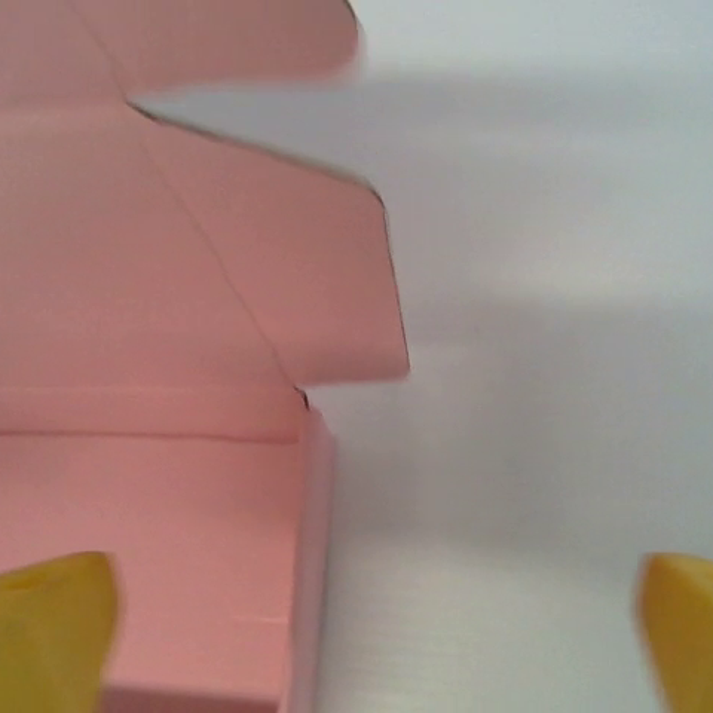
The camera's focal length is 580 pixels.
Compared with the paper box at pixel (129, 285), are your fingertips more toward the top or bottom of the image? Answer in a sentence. The fingertips are nearer the bottom of the image than the paper box at pixel (129, 285).
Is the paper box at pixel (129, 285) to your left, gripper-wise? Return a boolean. true
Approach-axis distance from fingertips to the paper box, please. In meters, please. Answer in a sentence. The forward offset of the paper box from the gripper's fingertips along the approach axis is 0.045 m.
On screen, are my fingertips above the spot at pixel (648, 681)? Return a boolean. True.
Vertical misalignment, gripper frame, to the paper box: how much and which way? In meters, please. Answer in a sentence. Relative to where the jaws point in the wrist view, the paper box is 0.033 m up.
